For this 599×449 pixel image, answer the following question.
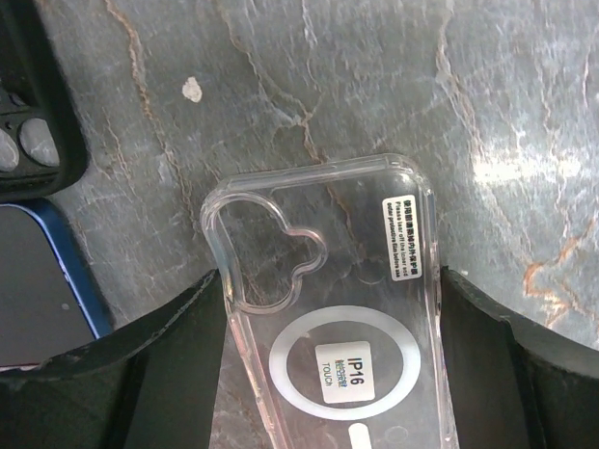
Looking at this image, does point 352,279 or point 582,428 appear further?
point 352,279

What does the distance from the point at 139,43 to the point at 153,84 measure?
0.012 meters

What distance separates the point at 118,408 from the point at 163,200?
9.2cm

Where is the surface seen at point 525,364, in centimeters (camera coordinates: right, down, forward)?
(4.2, 2.6, 7.4)

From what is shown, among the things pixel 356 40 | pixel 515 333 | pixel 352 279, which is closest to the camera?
pixel 515 333

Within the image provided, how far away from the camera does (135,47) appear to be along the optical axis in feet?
0.429

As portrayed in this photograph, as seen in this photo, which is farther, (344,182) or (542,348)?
(344,182)

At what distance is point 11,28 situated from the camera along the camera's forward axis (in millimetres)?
130

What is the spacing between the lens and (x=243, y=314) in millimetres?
165

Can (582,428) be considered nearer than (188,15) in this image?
Yes

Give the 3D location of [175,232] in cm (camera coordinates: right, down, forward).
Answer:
(-4.5, 0.3, 15.7)

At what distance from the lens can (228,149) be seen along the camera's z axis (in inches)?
5.51

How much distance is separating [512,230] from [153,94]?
12.5 centimetres

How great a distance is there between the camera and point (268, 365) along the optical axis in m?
0.174

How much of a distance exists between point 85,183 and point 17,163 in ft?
0.076

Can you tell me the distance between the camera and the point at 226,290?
0.435 feet

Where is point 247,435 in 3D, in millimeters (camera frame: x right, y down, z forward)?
(-24, 100, 199)

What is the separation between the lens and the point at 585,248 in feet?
0.437

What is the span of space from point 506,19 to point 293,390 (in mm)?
155

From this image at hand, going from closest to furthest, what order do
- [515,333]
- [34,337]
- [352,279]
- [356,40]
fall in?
[515,333], [356,40], [352,279], [34,337]

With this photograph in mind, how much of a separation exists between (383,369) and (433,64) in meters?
0.115

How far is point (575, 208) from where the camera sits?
12.8 centimetres

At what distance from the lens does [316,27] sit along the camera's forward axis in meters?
0.119
